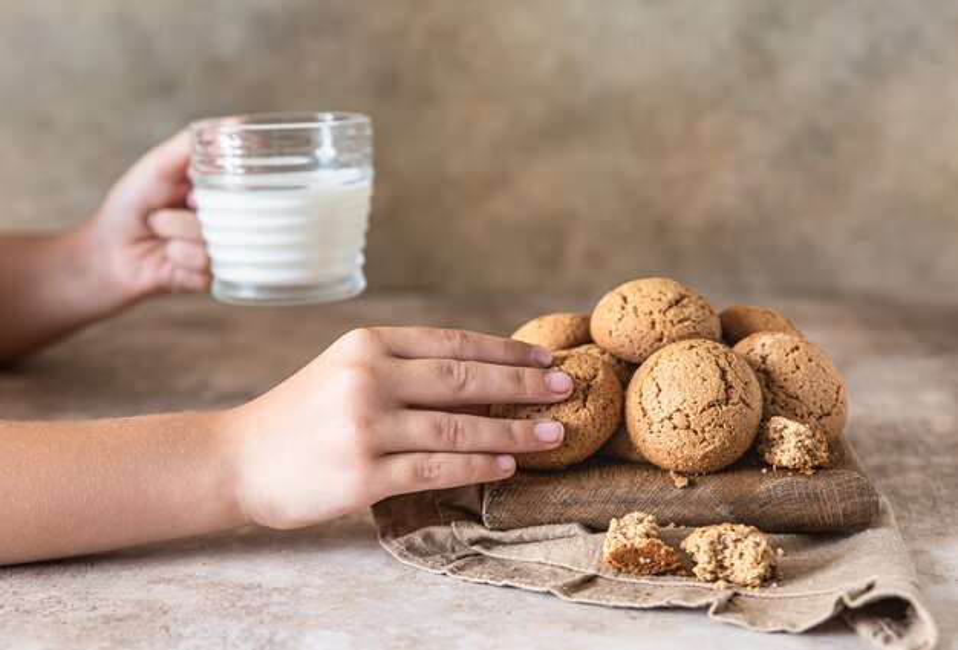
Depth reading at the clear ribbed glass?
97.3 centimeters
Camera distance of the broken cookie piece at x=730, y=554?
76.2 centimeters
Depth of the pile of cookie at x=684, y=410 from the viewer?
79.1 centimeters
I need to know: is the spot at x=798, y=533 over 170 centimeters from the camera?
no
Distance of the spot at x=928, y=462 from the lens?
94.1 centimeters
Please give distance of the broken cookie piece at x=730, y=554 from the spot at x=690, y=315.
12.3 centimeters
